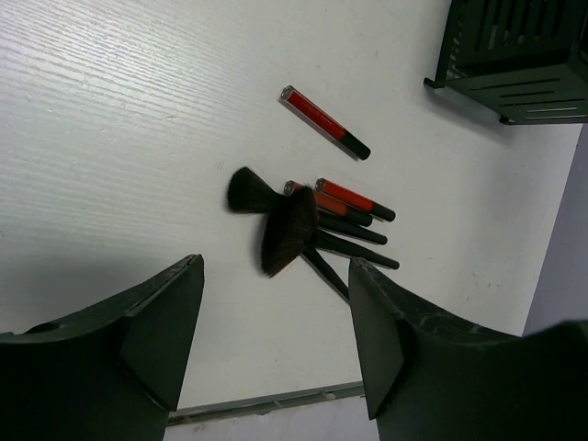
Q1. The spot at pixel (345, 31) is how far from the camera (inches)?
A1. Around 12.3 in.

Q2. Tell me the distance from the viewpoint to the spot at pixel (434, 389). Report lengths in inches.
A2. It's about 2.4 in away.

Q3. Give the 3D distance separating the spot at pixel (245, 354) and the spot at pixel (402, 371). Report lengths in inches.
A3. Roughly 10.4 in in a straight line.

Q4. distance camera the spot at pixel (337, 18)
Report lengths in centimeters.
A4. The depth is 30.5 cm.

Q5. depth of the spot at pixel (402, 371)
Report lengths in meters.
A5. Looks like 0.077 m.

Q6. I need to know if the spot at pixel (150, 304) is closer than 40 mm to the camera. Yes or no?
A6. No

